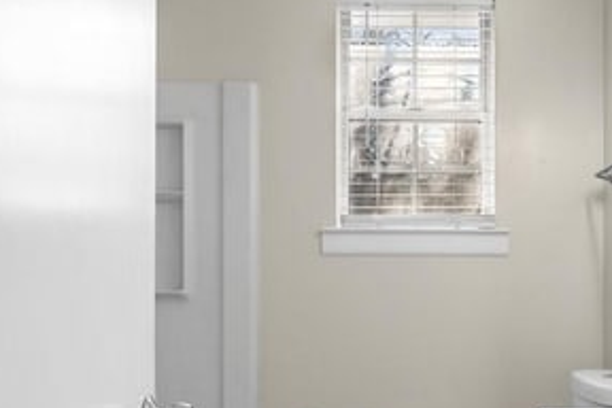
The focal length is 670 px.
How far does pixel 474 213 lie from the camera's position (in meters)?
2.50

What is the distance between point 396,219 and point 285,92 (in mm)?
631

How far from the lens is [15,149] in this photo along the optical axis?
62 cm

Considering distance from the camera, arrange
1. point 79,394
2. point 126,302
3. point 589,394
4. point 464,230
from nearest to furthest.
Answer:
point 79,394
point 126,302
point 589,394
point 464,230

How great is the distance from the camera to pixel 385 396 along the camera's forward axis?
2.44m

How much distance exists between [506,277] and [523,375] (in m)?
0.37

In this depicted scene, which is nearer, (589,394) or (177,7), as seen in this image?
(589,394)

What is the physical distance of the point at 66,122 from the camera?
0.73m

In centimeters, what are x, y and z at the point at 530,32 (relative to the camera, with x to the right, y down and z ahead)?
(86, -65, 252)

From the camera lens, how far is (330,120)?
2.60 m

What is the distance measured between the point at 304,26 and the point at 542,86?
92 centimetres

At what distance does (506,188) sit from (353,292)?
0.70m

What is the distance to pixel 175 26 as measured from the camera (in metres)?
2.73

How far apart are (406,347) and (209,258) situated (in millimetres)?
803

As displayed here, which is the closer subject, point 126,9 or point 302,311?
point 126,9

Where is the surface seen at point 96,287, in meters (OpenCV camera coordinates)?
(-0.23, 0.10, 0.79)

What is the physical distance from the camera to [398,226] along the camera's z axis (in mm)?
2513

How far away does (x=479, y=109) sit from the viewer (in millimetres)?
2552

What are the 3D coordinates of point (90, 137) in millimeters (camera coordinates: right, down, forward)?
(-226, -68, 796)

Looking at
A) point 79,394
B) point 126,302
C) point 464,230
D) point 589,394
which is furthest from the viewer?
point 464,230

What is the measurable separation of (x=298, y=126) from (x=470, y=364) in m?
1.10

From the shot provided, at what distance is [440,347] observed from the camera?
243cm

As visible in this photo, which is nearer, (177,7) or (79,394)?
(79,394)
